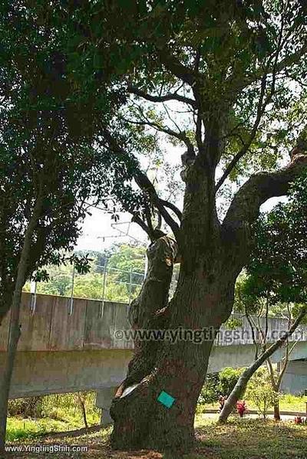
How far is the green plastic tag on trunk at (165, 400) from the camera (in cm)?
607.0
